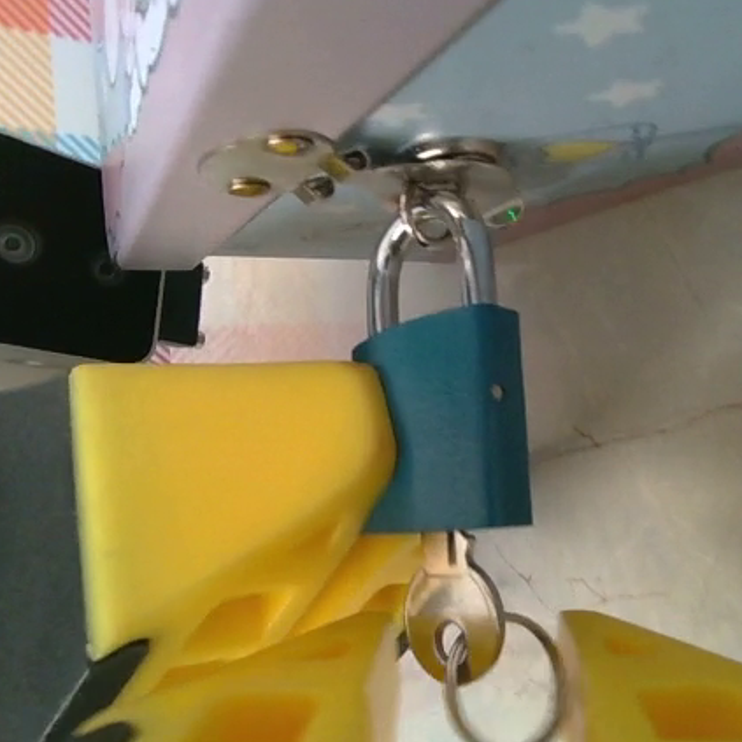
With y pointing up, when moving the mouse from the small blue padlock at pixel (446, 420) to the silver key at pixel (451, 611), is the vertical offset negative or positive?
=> Negative
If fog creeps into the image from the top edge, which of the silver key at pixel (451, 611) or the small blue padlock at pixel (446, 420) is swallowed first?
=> The small blue padlock
